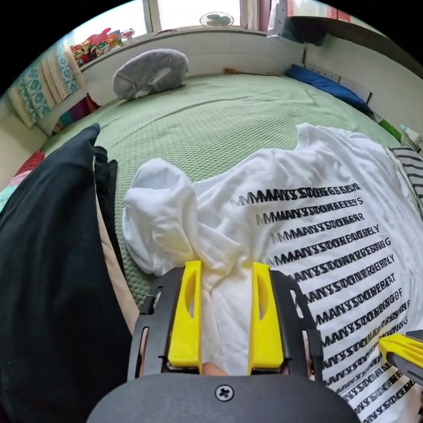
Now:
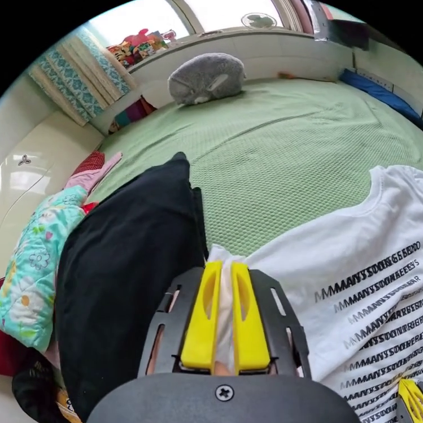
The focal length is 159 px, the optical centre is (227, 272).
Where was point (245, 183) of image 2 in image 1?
[162, 151]
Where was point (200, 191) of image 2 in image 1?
[117, 164]
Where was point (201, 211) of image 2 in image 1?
[114, 180]
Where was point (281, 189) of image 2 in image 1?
[197, 150]
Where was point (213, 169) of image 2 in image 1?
[133, 145]
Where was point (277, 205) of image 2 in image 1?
[191, 163]
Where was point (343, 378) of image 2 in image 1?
hidden
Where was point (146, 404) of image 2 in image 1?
on the gripper
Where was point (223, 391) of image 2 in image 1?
on the gripper
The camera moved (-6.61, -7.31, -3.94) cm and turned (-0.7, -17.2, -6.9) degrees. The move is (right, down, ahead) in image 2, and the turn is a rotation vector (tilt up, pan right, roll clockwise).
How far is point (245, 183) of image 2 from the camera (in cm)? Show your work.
Same point in image 1: (162, 151)
Lens distortion: too large to triangulate
Depth ≈ 32.6 cm
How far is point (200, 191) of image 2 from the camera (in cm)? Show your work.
Same point in image 1: (117, 164)
Lens distortion: too large to triangulate
Depth ≈ 34.1 cm
